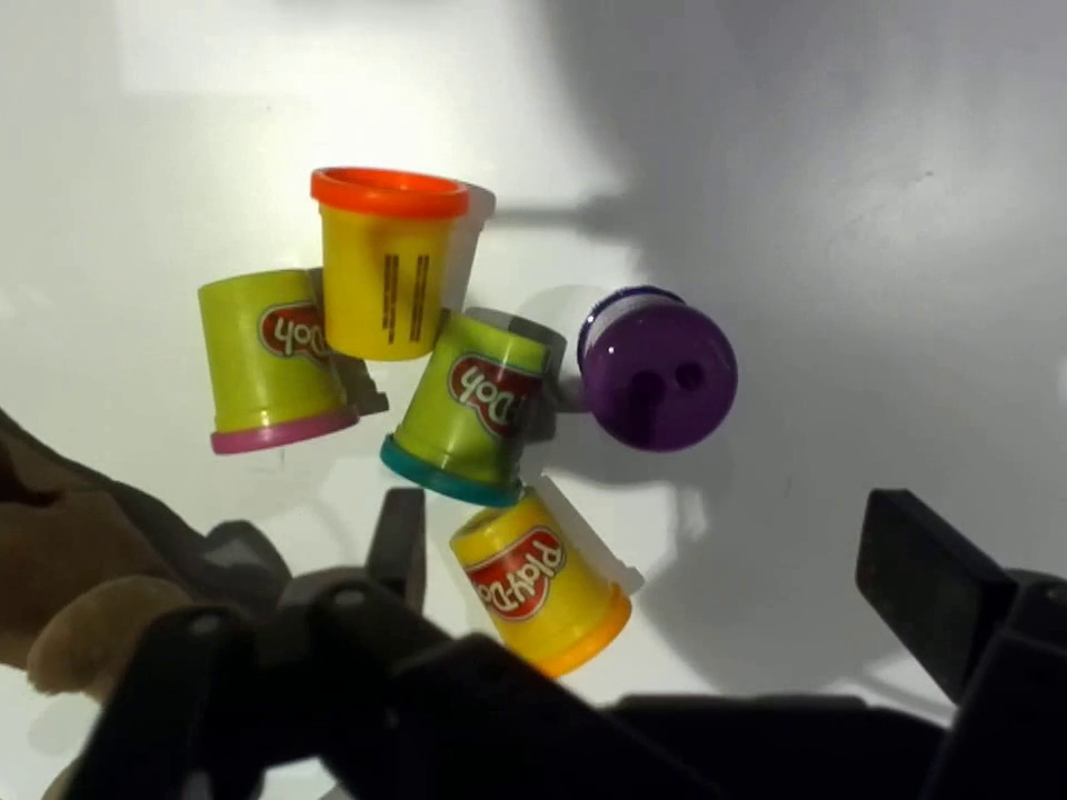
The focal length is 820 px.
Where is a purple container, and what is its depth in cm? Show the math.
Location: (654, 348)
Edges: (608, 433), (696, 310)
Span in pixels = √((696 - 608)² + (433 - 310)²) = 151 px
Physical span ≈ 4.5 cm
Distance from the camera = focal length × physical span / span in pixels = 820 × 4.5 / 151 = 24.4 cm
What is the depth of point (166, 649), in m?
0.102
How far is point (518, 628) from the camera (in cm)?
28.0
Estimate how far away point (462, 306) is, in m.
0.296
